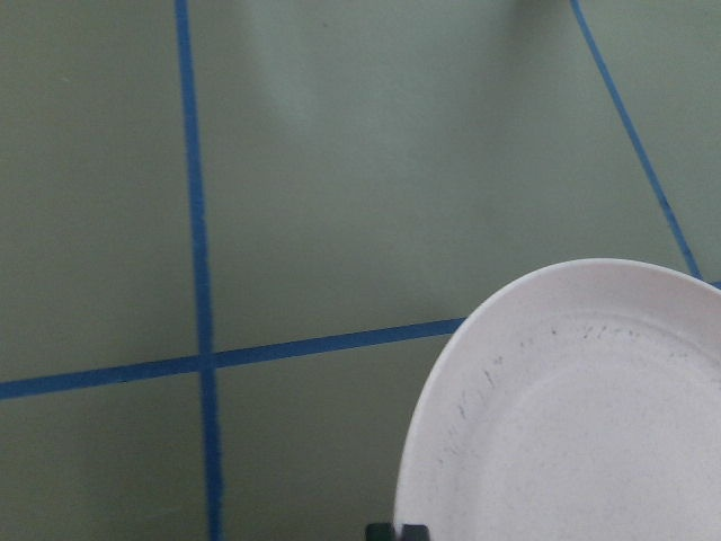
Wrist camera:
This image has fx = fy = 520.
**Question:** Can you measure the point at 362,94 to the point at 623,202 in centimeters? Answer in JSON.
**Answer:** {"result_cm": 24.5}

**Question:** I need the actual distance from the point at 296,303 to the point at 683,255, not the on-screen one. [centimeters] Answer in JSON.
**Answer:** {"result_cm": 33.5}

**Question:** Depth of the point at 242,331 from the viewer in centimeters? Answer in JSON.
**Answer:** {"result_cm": 34.2}

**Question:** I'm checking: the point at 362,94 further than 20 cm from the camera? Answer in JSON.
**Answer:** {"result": true}

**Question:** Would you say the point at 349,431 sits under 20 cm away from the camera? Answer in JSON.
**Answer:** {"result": false}

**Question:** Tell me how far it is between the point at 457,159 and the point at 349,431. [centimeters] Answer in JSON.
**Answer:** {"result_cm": 23.6}

